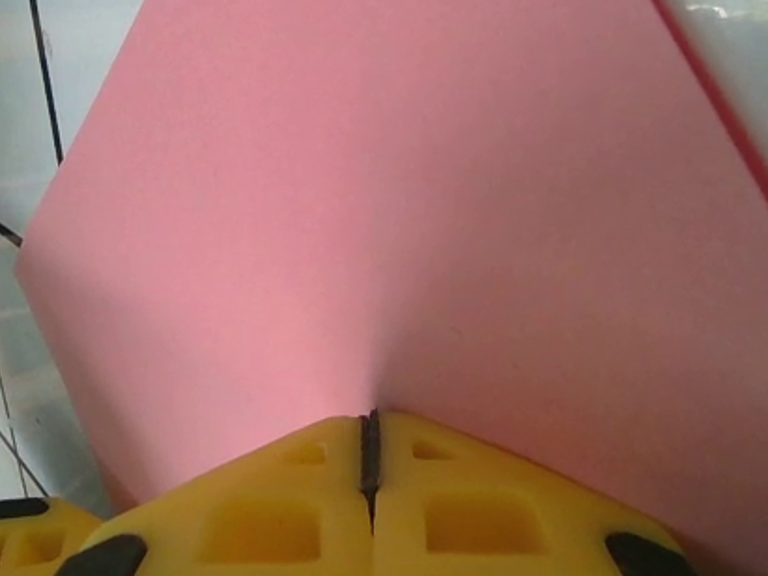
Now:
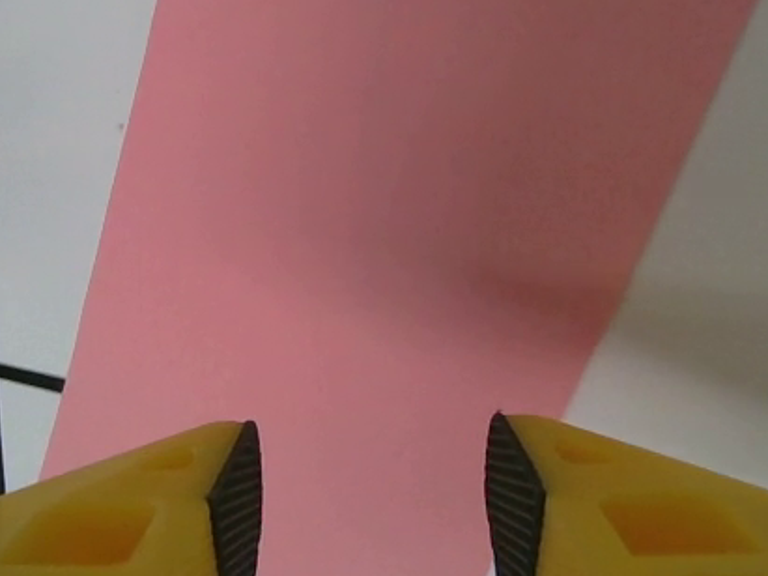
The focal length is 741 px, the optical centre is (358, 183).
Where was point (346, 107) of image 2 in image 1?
[348, 41]
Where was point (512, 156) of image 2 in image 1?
[570, 145]
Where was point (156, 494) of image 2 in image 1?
on the gripper
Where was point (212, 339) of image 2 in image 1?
[237, 317]
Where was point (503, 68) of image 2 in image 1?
out of view
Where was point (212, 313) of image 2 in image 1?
[235, 287]
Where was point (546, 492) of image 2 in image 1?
on the gripper
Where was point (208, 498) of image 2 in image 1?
on the gripper
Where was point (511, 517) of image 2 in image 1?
on the gripper
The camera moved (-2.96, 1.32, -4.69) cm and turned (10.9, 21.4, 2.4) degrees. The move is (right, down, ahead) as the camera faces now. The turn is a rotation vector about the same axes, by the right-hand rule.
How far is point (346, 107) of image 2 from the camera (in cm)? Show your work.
Match in image 1: (348, 41)
Lens distortion: small
Corrected for the turn = (348, 41) rotated by (-10.9, -21.4, -2.4) degrees = (55, 186)
Shift in x = 55 - 346 = -291 px
Pixels from centre = 55 - 358 = -303 px
Depth = (focal length * move right - pixels from centre * move ahead) / shift = (741 * (-2.96) - (-303) * (-4.69)) / (-291) = (-2193.36 - 1421.07) / (-291) = -3614.43 / (-291) = 12.4 cm
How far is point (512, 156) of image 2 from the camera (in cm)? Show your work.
Match in image 1: (570, 145)
Lens distortion: small
Corrected for the turn = (570, 145) rotated by (-10.9, -21.4, -2.4) degrees = (289, 284)
Shift in x = 289 - 512 = -223 px
Pixels from centre = 289 - 358 = -69 px
Depth = (focal length * move right - pixels from centre * move ahead) / shift = (741 * (-2.96) - (-69) * (-4.69)) / (-223) = (-2193.36 - 323.61) / (-223) = -2516.97 / (-223) = 11.3 cm
